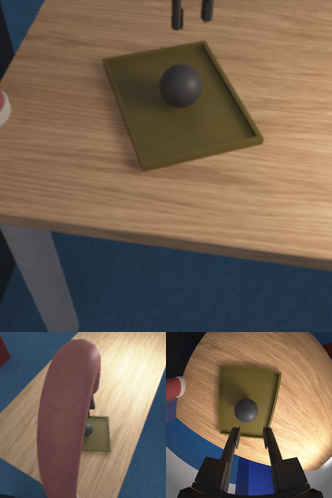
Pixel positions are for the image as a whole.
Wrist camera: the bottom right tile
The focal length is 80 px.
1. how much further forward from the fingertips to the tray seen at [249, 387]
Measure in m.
That'd be 0.138 metres.
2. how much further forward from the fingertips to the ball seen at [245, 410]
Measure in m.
That'd be 0.073 metres.
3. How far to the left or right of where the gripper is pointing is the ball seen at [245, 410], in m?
Roughly 0.013 metres to the left.
